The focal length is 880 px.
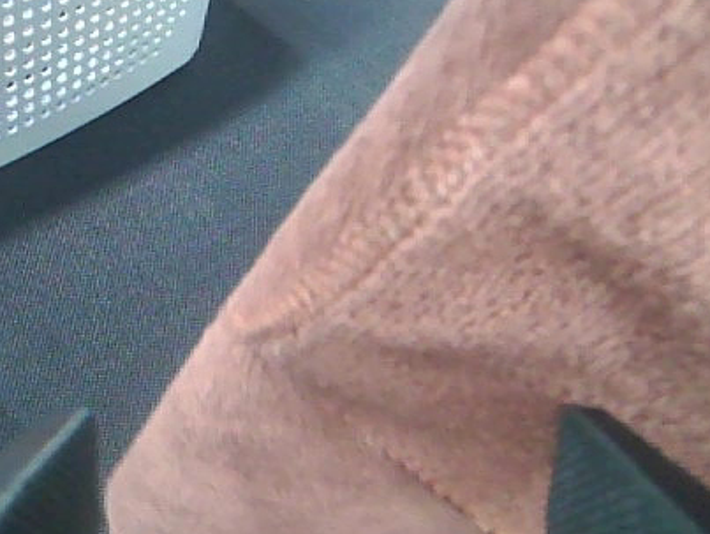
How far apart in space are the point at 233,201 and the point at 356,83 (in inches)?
5.28

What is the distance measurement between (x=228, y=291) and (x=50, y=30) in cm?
14.5

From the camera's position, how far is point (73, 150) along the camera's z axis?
0.451 m

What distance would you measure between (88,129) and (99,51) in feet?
0.185

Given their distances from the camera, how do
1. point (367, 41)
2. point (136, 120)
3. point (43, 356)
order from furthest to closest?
point (367, 41) > point (136, 120) > point (43, 356)

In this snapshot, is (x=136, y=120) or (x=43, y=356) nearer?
(x=43, y=356)

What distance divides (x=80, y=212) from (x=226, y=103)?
0.386 feet

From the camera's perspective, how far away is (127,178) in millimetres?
453

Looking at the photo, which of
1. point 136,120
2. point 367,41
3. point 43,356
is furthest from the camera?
point 367,41

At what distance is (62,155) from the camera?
0.447m

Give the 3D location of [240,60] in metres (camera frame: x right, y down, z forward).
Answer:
(-0.069, -0.125, 0.529)

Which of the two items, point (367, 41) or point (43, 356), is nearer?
point (43, 356)

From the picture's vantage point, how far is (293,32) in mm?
559

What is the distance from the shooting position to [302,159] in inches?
19.68

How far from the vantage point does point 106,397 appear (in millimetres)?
382

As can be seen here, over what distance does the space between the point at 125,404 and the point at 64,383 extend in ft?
0.091

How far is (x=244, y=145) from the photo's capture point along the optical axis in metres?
0.492

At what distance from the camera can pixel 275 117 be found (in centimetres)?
51.2

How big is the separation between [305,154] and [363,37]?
12.1cm

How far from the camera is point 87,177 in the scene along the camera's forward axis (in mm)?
445

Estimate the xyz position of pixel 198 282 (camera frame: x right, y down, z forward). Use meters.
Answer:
(-0.077, 0.008, 0.431)

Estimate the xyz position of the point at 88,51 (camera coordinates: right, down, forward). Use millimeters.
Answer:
(-126, -102, 412)

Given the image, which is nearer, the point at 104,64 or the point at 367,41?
the point at 104,64
